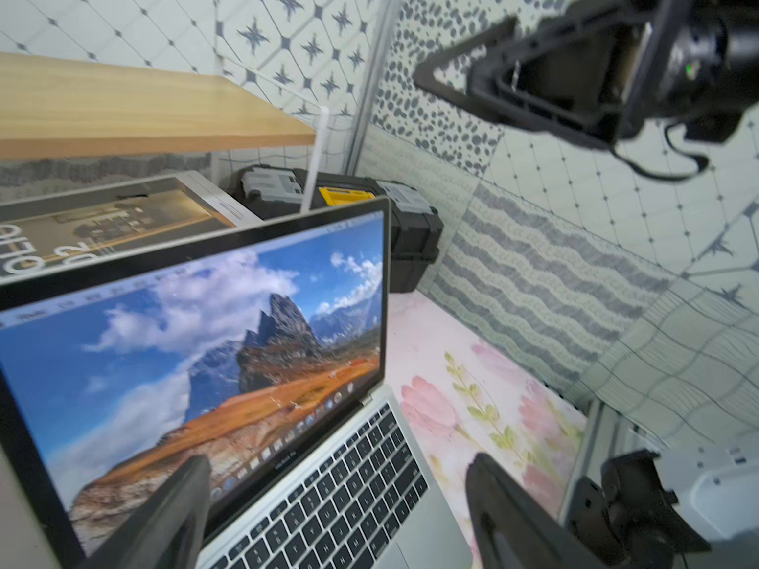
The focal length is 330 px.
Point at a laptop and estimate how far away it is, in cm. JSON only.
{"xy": [209, 345], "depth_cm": 22.2}
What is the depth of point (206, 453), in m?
0.236
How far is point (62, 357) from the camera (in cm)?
16.4
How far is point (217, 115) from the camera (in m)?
0.288
